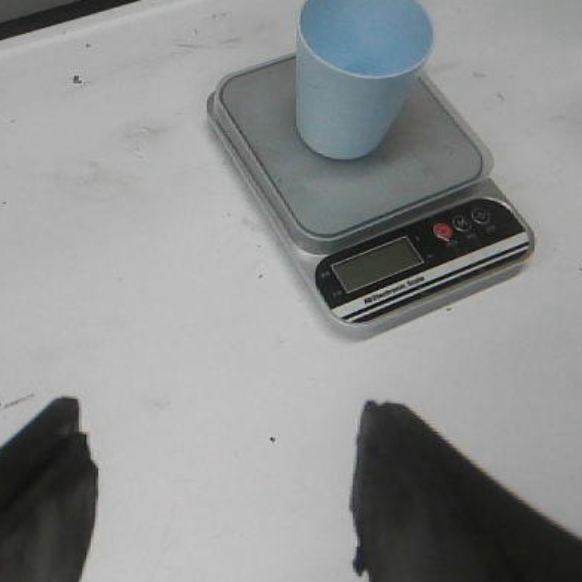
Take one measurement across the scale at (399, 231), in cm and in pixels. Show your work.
Physical size ≈ 14.6 cm
Opposite edges: (276, 230), (462, 120)
Size in pixels = √((462 − 276)² + (230 − 120)²) = 216 px
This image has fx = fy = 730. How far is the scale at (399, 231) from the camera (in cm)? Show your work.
Depth = focal length × physical size / size in pixels = 730 × 14.6 / 216 = 49.3 cm
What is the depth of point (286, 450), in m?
0.401
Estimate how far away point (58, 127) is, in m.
0.510
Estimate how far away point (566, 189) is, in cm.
50.3
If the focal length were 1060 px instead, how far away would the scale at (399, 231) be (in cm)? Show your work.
Depth = focal length × physical size / size in pixels = 1060 × 14.6 / 216 = 71.6 cm
